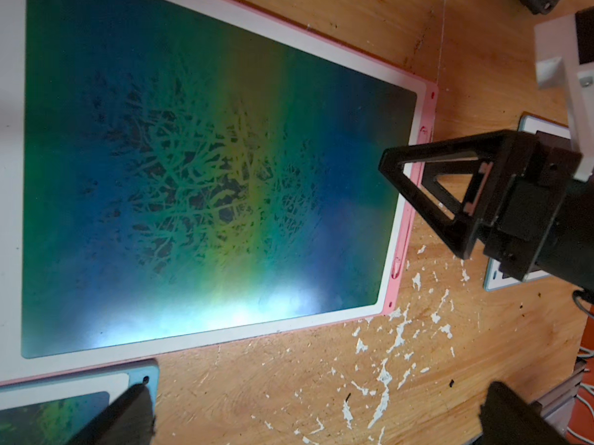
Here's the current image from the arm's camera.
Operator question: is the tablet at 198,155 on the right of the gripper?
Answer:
No.
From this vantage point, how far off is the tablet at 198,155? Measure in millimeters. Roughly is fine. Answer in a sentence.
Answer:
It's roughly 182 millimetres from the lens.
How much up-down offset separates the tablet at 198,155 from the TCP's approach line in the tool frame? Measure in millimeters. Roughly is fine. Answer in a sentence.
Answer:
Shift 32 millimetres up to line up.
